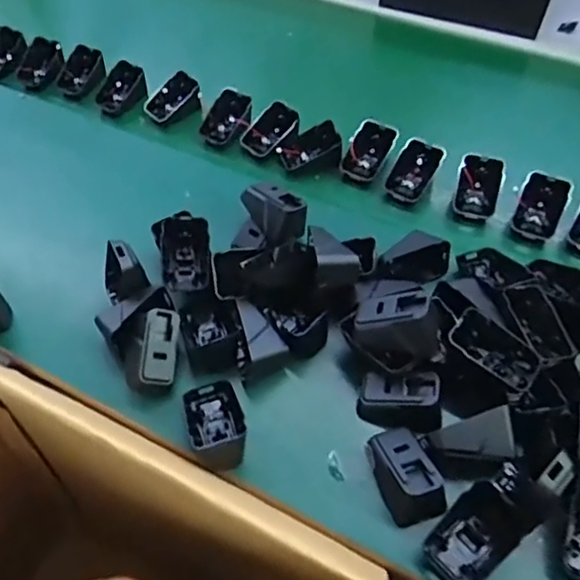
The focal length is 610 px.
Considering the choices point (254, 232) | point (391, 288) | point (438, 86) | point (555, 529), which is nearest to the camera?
point (555, 529)

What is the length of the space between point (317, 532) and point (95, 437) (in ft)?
0.599

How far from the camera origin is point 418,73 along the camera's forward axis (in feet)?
3.167

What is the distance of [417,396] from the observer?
499 millimetres

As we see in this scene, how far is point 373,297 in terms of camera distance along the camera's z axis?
0.528 m

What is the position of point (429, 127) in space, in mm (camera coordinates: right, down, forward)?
(235, -276, 1031)

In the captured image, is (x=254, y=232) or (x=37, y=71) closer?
(x=254, y=232)

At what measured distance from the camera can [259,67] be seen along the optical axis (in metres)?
1.130

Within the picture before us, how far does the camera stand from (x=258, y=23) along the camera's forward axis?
1.078 m

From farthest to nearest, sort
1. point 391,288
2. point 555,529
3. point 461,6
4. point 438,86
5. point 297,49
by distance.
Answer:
point 297,49 > point 438,86 > point 461,6 > point 391,288 > point 555,529

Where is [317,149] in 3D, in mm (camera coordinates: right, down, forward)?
(32, -161, 693)

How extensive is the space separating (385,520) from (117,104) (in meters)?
0.564

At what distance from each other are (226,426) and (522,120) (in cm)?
71.9

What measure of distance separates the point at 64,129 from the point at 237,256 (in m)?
0.353

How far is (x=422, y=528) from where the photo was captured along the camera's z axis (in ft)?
1.548

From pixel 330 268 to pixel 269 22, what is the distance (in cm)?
71.1

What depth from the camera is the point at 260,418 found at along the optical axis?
524 mm

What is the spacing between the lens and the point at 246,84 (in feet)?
3.842

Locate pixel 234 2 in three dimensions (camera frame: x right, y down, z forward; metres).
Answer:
(-0.101, -0.525, 1.075)

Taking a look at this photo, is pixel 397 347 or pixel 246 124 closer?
pixel 397 347

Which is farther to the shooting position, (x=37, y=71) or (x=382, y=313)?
(x=37, y=71)

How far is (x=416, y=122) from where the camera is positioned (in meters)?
1.041

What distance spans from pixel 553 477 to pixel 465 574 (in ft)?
0.305
